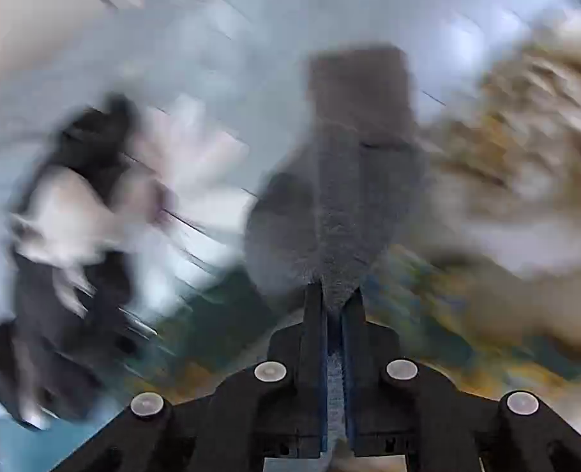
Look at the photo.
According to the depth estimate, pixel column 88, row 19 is 114.4 centimeters from the camera.
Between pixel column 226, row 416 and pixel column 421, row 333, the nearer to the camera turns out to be pixel column 226, row 416.
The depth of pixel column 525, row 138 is 21.7 centimeters.
